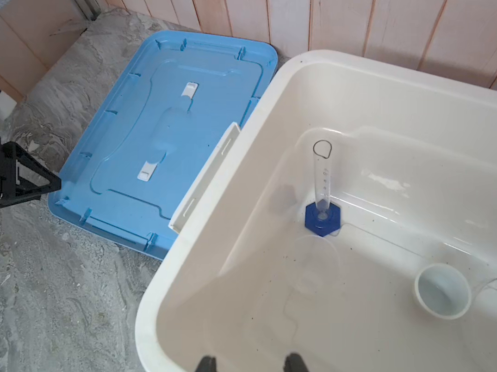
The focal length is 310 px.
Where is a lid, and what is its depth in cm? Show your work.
Pixel: (192, 84)
Edge pixels: (99, 235), (219, 36)
Apparent span = √((219 - 99)² + (235 - 36)²) = 232 px
True span ≈ 33.6 cm
Distance from the camera = focal length · true span / apparent span = 310 · 33.6 / 232 = 44.9 cm
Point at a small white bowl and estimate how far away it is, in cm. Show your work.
Pixel: (442, 290)
Edge pixels: (427, 311), (459, 271)
Apparent span = √((459 - 427)² + (311 - 271)²) = 51 px
True span ≈ 4.4 cm
Distance from the camera = focal length · true span / apparent span = 310 · 4.4 / 51 = 26.7 cm
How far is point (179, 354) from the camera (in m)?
0.181
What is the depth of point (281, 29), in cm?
44.5
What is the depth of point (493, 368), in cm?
27.5
